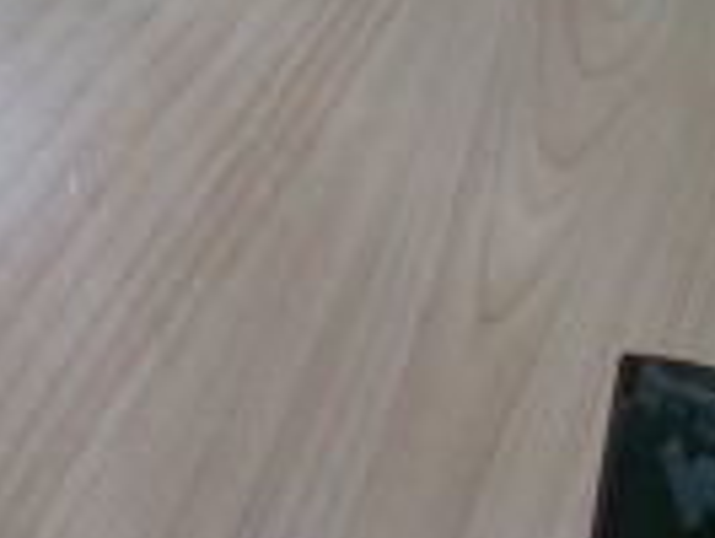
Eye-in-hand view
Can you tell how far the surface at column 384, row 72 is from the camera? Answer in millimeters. Close to 252mm.
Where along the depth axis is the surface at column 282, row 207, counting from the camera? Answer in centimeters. It's about 22.3cm away.
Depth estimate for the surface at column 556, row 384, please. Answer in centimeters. Around 23.5cm.
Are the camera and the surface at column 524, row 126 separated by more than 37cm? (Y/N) N.
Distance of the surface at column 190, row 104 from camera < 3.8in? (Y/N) N.
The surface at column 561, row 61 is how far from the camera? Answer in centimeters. That's 28.0cm.
